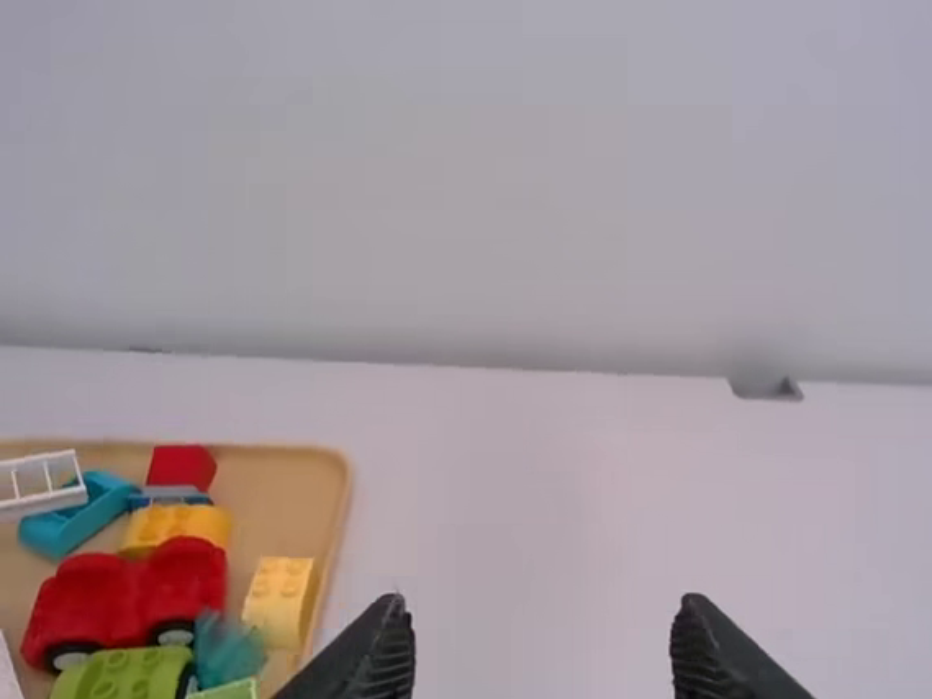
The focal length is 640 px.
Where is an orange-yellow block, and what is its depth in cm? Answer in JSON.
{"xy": [177, 524], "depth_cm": 39.1}
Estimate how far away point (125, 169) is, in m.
0.49
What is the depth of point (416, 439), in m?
0.50
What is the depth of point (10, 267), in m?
0.54
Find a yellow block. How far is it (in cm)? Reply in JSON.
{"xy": [279, 598], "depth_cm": 36.0}
